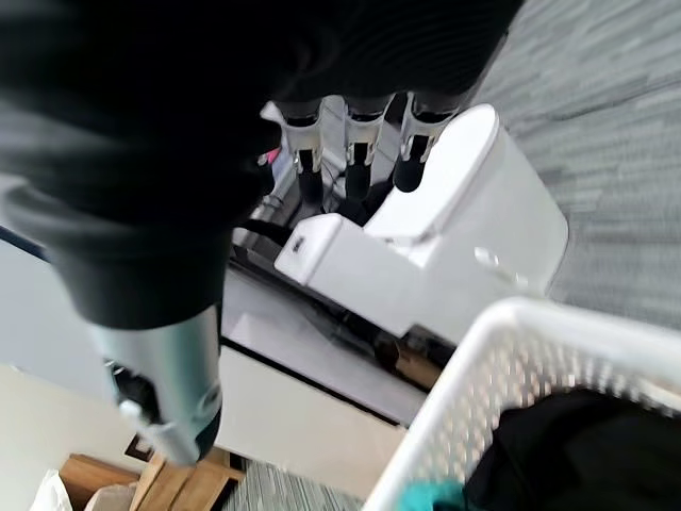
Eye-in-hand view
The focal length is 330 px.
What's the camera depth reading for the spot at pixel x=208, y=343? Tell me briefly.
About 68 millimeters from the camera.
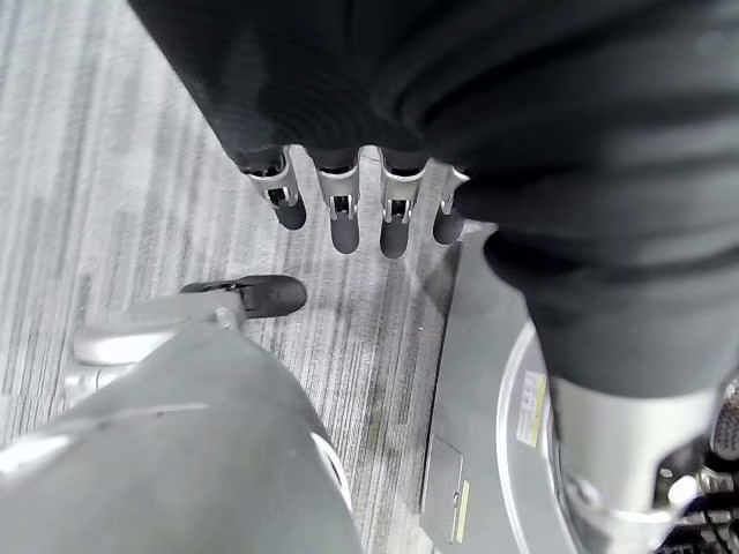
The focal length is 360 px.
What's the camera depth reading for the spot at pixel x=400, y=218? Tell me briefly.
About 168 millimeters from the camera.
